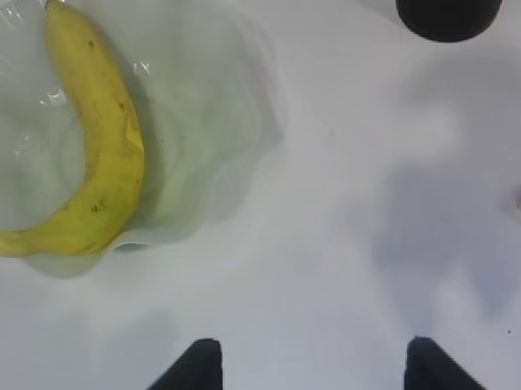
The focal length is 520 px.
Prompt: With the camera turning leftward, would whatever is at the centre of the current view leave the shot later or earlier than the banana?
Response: Earlier

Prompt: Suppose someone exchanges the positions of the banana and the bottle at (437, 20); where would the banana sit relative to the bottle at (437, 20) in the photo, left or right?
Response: Right

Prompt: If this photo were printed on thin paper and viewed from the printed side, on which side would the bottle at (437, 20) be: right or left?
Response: Right

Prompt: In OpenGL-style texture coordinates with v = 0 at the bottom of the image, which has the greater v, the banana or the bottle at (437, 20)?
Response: The bottle

